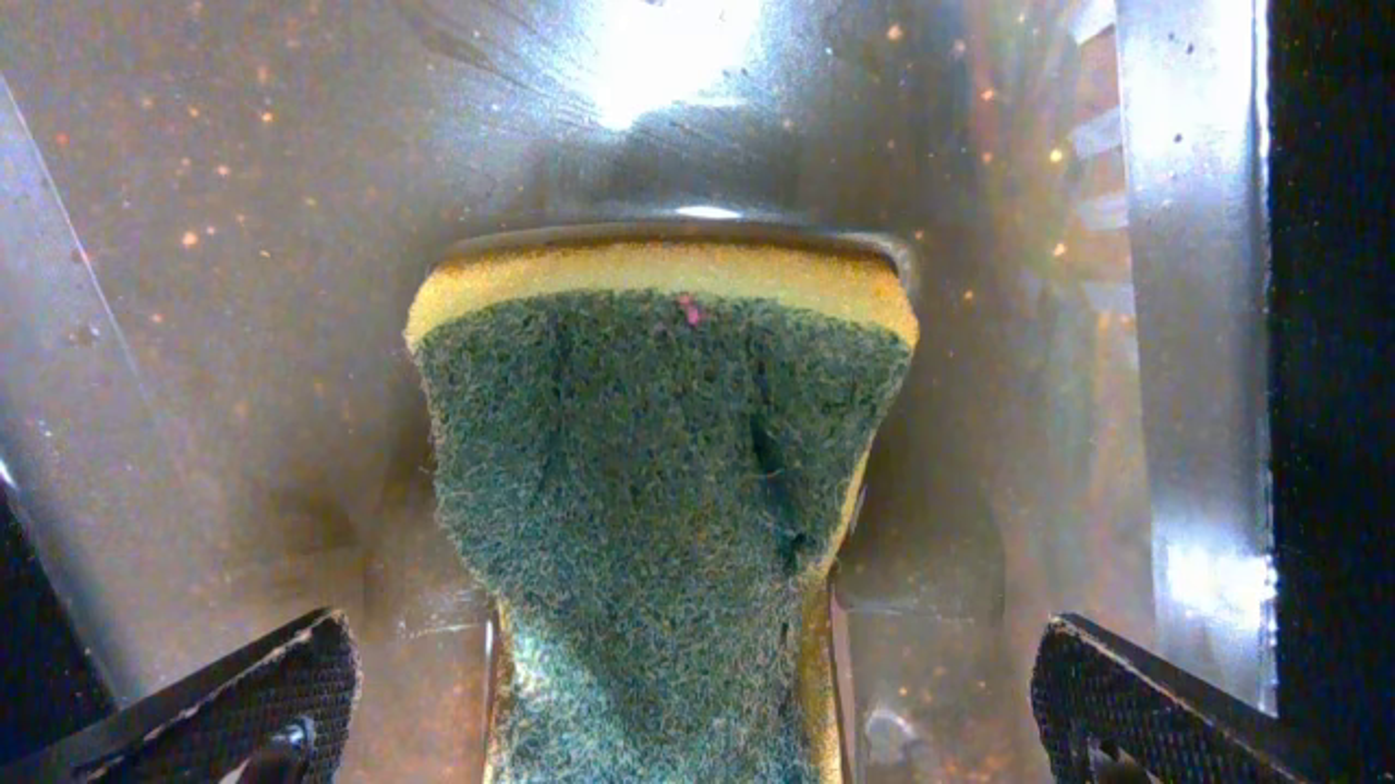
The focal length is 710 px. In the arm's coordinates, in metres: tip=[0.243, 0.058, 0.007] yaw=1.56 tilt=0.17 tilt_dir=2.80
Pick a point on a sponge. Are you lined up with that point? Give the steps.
Sponge: at (661, 377)
Spot straight below the gripper: (689, 648)
Gap right in the picture: about -0.003 m
Gap up in the picture: about 0.039 m
Picture right, in the arm's axes = (cos(yaw), sin(yaw)) = (cos(1.56), sin(1.56)) = (0.011, 1.000)
Picture up, in the arm's axes = (-sin(yaw), cos(yaw)) = (-1.000, 0.011)
Move = gap right * picture right + gap up * picture up = -0.003 * (0.011, 1.000) + 0.039 * (-1.000, 0.011) = (-0.039, -0.003) m
Target = tip + move = (0.243, 0.058) + (-0.039, -0.003) = (0.204, 0.055) m
Distance to move = sqrt((-0.039)^2 + (-0.003)^2) = 0.039 m
Lined up (within 0.02 m)? 0.039 >= 0.02, so no
